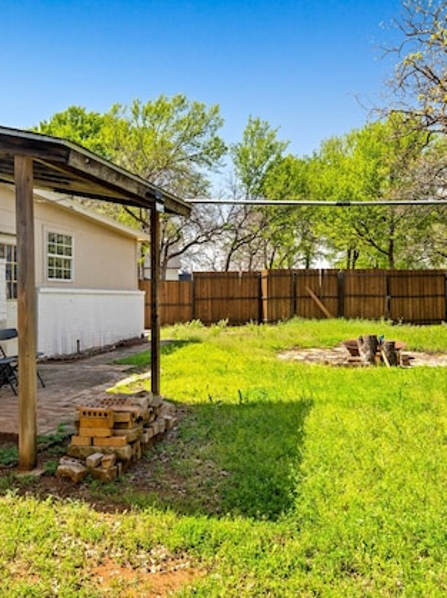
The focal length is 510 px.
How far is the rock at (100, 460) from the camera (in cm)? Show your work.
Opposite edges: (85, 460), (116, 461)
Physical span ≈ 21.7 cm
Span in the image = sqrt((116 - 85)^2 + (461 - 460)^2) = 31 px
Distance from the camera = focal length * physical span / span in the image = 510 * 21.7 / 31 = 357.0 cm
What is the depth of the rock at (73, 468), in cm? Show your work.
Opposite edges: (57, 465), (86, 475)
Physical span ≈ 21.4 cm
Span in the image = sqrt((86 - 57)^2 + (475 - 465)^2) = 31 px
Distance from the camera = focal length * physical span / span in the image = 510 * 21.4 / 31 = 352.1 cm
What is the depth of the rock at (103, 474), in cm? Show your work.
Opposite edges: (90, 474), (117, 474)
Physical span ≈ 19.2 cm
Span in the image = 117 - 90 = 27 px
Distance from the camera = focal length * physical span / span in the image = 510 * 19.2 / 27 = 362.7 cm
